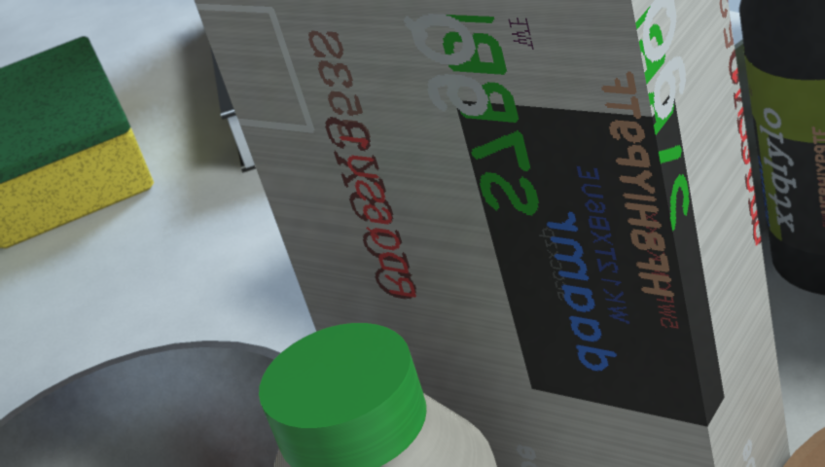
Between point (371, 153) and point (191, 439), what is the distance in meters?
0.14

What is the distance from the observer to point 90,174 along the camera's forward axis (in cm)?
54.4

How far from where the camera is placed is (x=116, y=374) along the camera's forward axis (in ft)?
1.29

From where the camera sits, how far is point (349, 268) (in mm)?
315

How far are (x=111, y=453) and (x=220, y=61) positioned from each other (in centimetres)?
14.8

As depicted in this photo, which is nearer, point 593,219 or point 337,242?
point 593,219

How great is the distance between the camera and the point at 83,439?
394mm

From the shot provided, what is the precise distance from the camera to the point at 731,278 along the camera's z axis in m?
0.28

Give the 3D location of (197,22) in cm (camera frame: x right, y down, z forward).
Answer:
(-10.7, -10.5, 68.9)

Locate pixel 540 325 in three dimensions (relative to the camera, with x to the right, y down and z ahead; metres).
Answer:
(0.027, 0.019, 0.291)

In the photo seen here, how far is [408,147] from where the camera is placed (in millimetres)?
280

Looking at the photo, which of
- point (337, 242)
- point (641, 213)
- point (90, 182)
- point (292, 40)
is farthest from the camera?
point (90, 182)

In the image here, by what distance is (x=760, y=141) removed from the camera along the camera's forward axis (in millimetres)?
391

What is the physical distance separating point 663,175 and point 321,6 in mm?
74

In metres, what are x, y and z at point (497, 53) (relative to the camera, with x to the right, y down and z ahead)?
(0.016, -0.033, 0.253)

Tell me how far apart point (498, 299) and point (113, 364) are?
0.14 meters

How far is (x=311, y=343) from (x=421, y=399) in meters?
0.03

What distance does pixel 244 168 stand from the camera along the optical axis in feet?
1.81

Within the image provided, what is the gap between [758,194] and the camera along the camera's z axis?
0.42m

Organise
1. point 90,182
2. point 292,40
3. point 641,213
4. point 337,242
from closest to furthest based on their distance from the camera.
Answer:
point 641,213 < point 292,40 < point 337,242 < point 90,182

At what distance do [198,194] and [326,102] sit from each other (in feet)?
0.88

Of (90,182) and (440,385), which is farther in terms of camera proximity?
(90,182)

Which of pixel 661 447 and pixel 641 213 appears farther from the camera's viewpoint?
pixel 661 447
